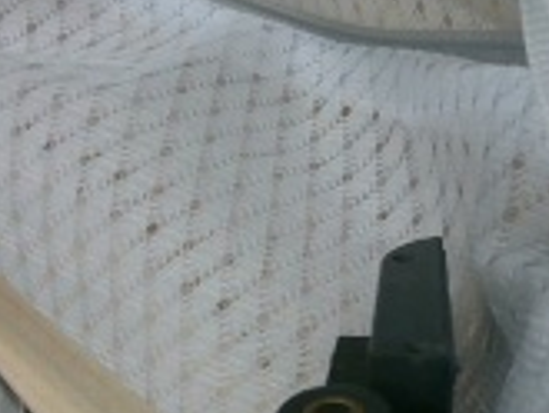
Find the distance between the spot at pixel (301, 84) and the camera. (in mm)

194 millimetres

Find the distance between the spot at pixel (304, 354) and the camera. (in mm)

155 millimetres

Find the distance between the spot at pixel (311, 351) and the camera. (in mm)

155 millimetres

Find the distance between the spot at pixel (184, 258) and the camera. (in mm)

178 millimetres

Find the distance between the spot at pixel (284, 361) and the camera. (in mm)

157 millimetres

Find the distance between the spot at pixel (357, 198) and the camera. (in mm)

174 millimetres

